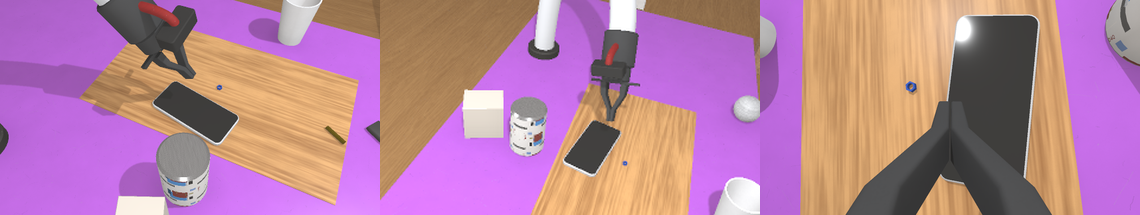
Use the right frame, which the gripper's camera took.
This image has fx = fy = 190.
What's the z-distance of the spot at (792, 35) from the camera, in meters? 0.244 meters
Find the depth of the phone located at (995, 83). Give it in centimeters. 17.3 centimeters
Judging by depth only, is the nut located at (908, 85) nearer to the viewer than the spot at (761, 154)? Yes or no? yes
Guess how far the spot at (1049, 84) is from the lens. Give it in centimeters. 17.0 centimeters
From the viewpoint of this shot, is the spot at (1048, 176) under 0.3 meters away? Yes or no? yes
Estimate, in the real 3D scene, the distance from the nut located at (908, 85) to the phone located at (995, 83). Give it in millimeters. 88 millimeters
